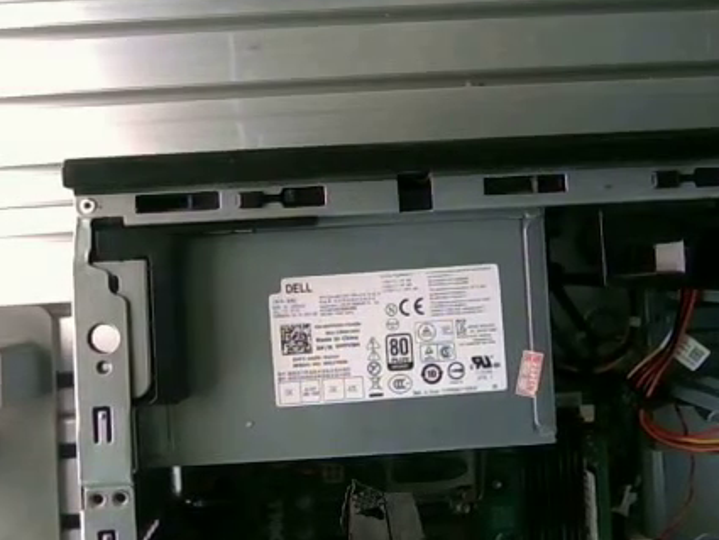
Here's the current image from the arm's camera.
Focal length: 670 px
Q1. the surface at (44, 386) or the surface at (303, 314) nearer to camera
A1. the surface at (303, 314)

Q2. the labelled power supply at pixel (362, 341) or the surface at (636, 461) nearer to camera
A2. the labelled power supply at pixel (362, 341)

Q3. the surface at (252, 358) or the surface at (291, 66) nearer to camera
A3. the surface at (252, 358)

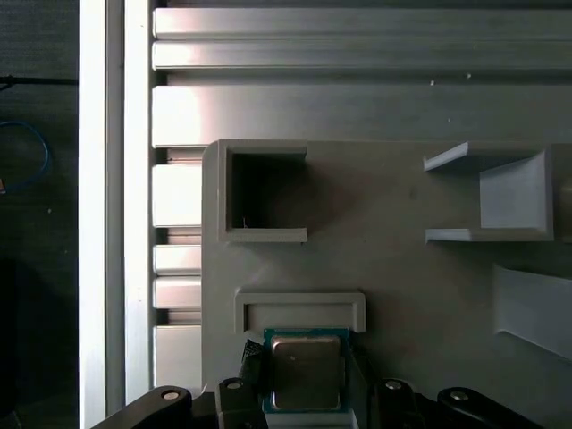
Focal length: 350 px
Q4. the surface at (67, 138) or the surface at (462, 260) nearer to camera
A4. the surface at (462, 260)

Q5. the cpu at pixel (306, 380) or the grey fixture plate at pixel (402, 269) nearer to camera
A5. the cpu

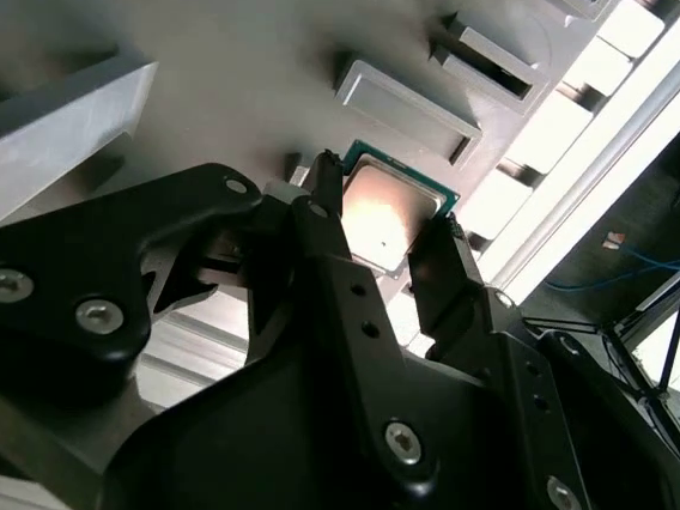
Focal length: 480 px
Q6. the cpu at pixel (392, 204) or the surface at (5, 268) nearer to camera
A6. the surface at (5, 268)

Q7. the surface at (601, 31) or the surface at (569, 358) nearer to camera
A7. the surface at (569, 358)

